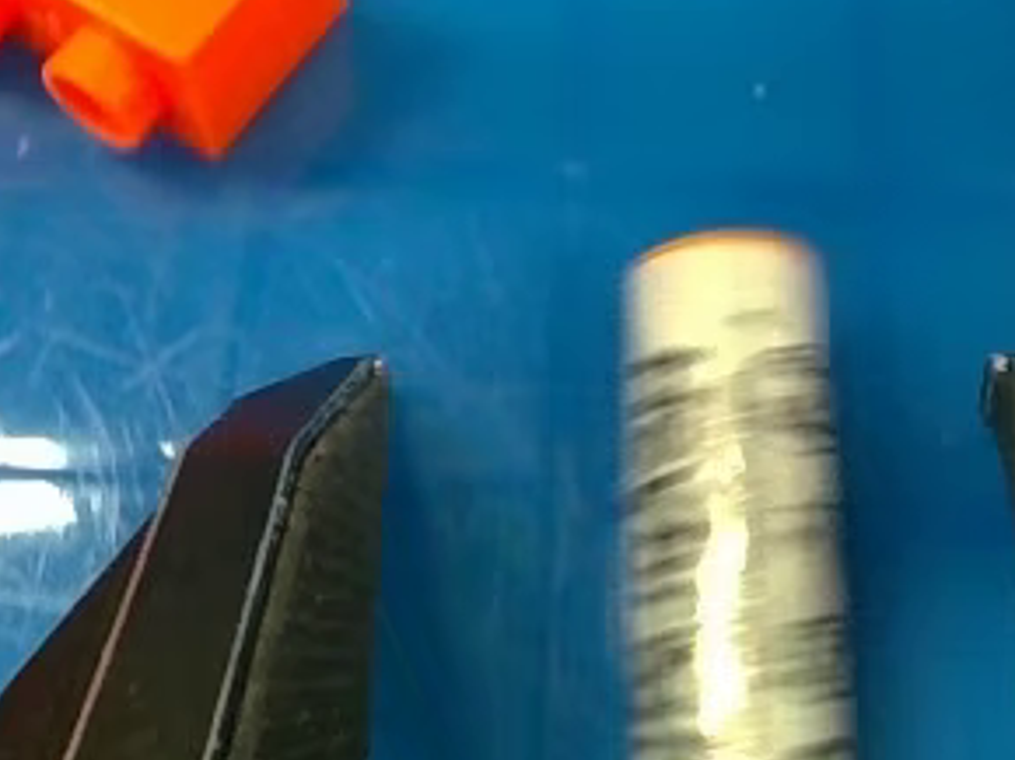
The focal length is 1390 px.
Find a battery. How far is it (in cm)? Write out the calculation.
Location: (740, 614)
Endpoints: (628, 607), (845, 596)
Apparent span = √((845 - 628)² + (607 - 596)²) = 217 px
Physical span ≈ 1.5 cm
Distance from the camera = focal length × physical span / apparent span = 1390 × 1.5 / 217 = 9.6 cm
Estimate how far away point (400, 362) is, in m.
0.112
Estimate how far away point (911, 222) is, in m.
0.117
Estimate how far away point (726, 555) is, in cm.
9.4
